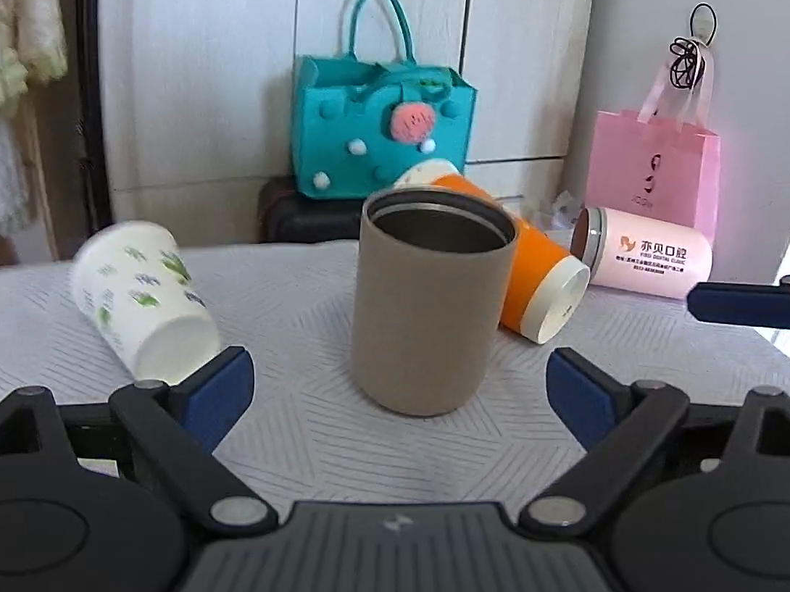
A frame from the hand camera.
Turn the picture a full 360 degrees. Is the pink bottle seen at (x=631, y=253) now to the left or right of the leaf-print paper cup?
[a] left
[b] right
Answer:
b
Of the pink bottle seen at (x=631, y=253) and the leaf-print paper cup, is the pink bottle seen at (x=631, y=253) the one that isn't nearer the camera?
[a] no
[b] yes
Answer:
b
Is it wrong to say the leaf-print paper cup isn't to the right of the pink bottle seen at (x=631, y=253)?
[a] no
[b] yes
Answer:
a
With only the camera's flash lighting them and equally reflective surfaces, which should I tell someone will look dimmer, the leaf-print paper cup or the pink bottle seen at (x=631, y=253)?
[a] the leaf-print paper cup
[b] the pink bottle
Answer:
b
